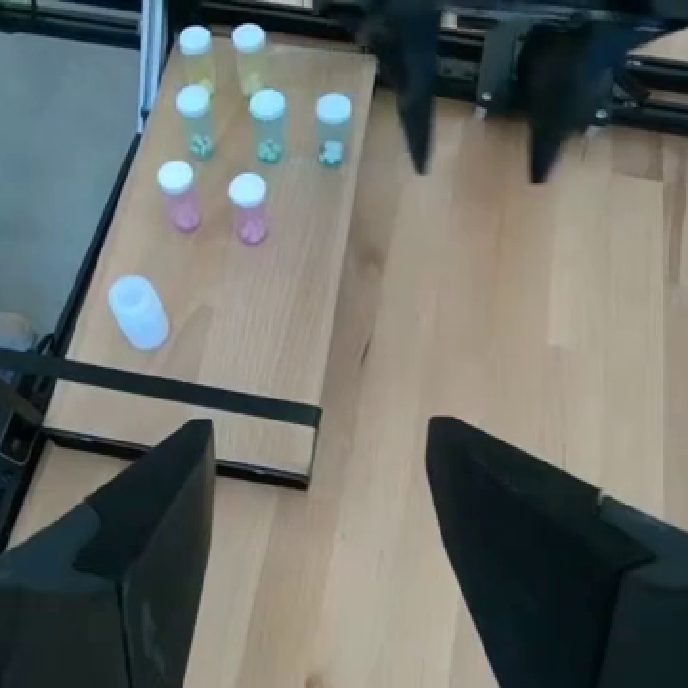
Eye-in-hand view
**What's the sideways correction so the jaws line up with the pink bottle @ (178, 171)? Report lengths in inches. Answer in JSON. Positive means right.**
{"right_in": -3.2}

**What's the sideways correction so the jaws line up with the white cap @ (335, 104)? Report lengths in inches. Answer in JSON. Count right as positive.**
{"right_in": 1.6}

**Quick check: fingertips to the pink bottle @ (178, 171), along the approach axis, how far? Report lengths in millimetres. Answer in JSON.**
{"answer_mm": 382}

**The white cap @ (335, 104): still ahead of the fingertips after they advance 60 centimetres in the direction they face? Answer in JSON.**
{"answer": false}

